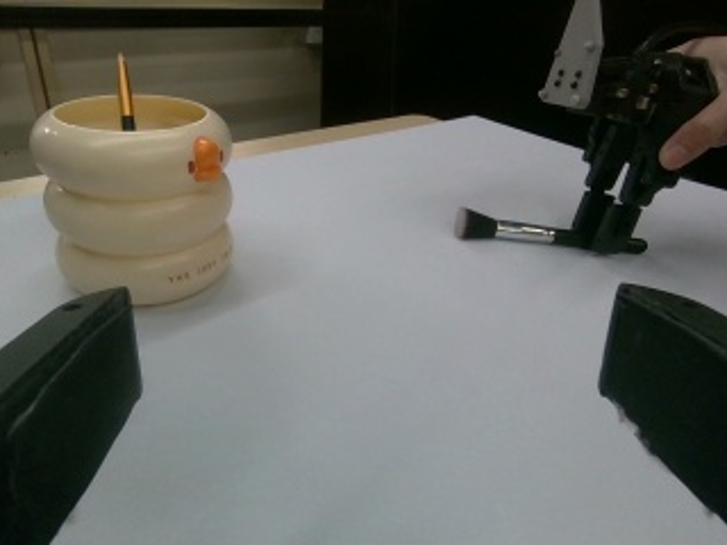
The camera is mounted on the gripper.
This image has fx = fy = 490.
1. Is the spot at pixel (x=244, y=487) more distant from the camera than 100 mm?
Yep
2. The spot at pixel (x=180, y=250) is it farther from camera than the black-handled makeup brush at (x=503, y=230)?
Nope
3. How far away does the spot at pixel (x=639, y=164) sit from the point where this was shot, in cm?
35.5 cm
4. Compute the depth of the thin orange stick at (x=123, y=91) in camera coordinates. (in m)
0.278 m
